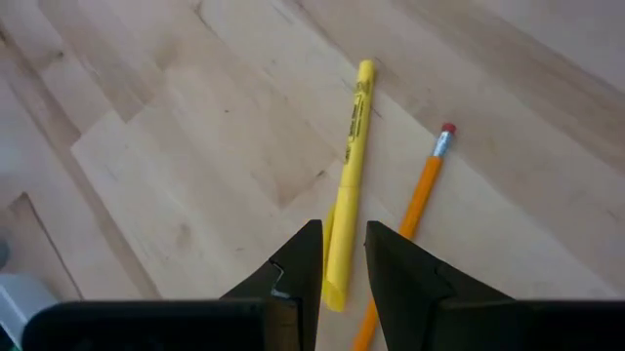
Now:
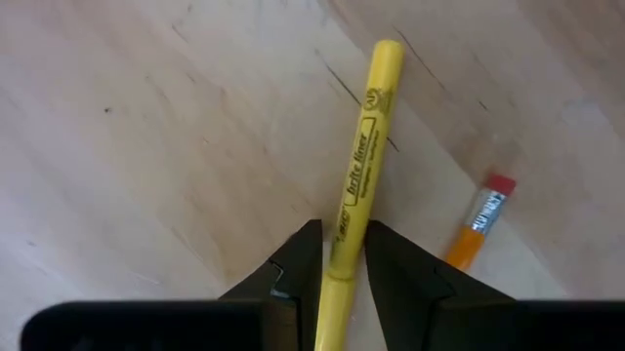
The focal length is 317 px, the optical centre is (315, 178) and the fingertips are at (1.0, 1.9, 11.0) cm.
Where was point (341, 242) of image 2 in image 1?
[346, 165]
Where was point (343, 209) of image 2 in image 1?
[347, 146]
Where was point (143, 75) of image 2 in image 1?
[245, 92]
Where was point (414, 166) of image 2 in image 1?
[393, 126]
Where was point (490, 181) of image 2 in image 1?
[441, 130]
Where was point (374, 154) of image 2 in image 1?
[362, 113]
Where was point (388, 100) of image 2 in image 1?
[367, 86]
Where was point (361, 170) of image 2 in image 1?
[355, 122]
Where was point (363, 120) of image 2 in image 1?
[355, 98]
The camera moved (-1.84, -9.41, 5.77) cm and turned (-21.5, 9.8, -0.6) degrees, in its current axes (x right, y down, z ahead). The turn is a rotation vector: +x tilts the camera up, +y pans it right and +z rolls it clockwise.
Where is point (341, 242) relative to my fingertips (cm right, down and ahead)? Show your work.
In image 1: (346, 165)
Lens distortion: small
Corrected for the turn = (346, 165) rotated by (21.5, -9.8, 0.6) degrees = (292, 38)
Disparity in y = 38 - 242 = -204 px
Pixels from centre = 38 - 178 = -140 px
Depth = (focal length * move down - pixels from centre * move ahead) / disparity = (317 * (-9.41) - (-140) * 5.77) / (-204) = (-2982.97 - (-807.8)) / (-204) = -2175.17 / (-204) = 10.7 cm
Right of the camera = (x - centre x) * depth / focal length = (341 - 315) * 10.7 / 317 = 0.9 cm
Down from the camera = (y - centre y) * depth / focal length = (242 - 178) * 10.7 / 317 = 2.2 cm
From the fingertips = (right, down, depth) - fingertips = (0.9, 2.2, 10.7) - (1.0, 1.9, 11.0) = (-0.1, 0.3, -0.3) cm
Would the fingertips close on that exact spot? yes
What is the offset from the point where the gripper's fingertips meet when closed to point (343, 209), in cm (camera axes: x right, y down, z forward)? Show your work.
In image 1: (347, 146)
Lens distortion: small
Corrected for the turn = (347, 146) rotated by (21.5, -9.8, 0.6) degrees = (294, 15)
Disparity in y = 15 - 209 = -194 px
Pixels from centre = 15 - 178 = -163 px
Depth = (focal length * move down - pixels from centre * move ahead) / disparity = (317 * (-9.41) - (-163) * 5.77) / (-194) = (-2982.97 - (-940.51)) / (-194) = -2042.46 / (-194) = 10.5 cm
Right of the camera = (x - centre x) * depth / focal length = (343 - 315) * 10.5 / 317 = 0.9 cm
Down from the camera = (y - centre y) * depth / focal length = (209 - 178) * 10.5 / 317 = 1.0 cm
From the fingertips = (right, down, depth) - fingertips = (0.9, 1.0, 10.5) - (1.0, 1.9, 11.0) = (-0.1, -0.9, -0.5) cm
Would the fingertips close on that exact spot? maybe
